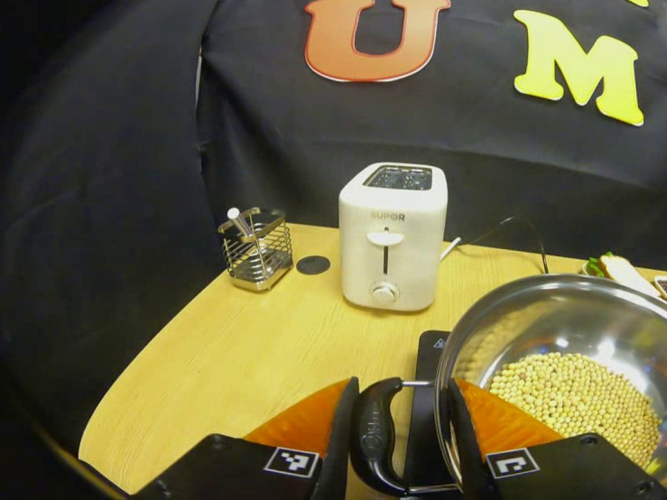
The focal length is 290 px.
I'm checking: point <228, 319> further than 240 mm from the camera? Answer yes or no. yes
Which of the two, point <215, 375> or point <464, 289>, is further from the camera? point <464, 289>
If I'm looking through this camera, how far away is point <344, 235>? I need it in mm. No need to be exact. 313
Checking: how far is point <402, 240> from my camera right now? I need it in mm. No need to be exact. 285
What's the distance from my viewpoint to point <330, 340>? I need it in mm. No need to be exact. 303
